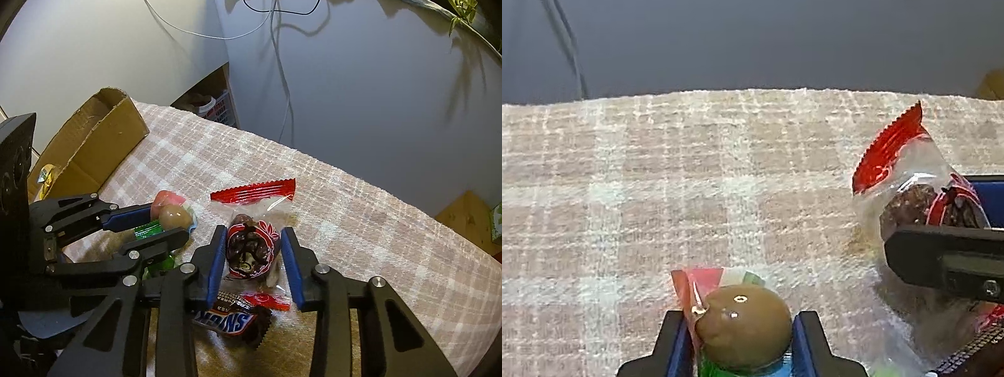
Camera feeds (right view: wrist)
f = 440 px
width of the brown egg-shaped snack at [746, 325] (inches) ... 1.0
